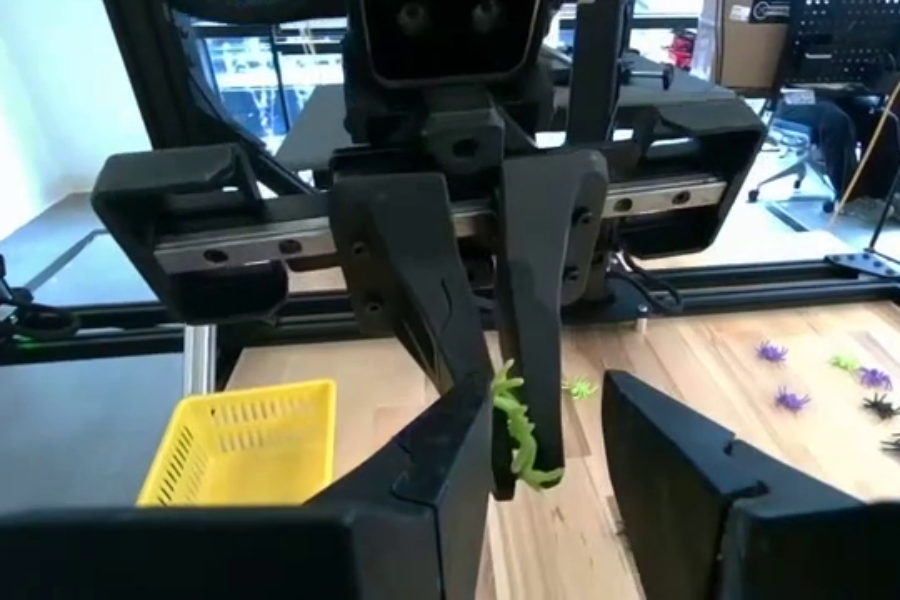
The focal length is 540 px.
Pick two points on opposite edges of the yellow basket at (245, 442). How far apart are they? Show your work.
Actual size ≈ 11.6 cm
Edges: (161, 443), (334, 441)
Size in pixels = sqrt((334 - 161)^2 + (443 - 441)^2) = 173 px
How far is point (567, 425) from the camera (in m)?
0.462
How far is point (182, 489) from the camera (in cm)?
36.8
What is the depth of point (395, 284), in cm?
13.5
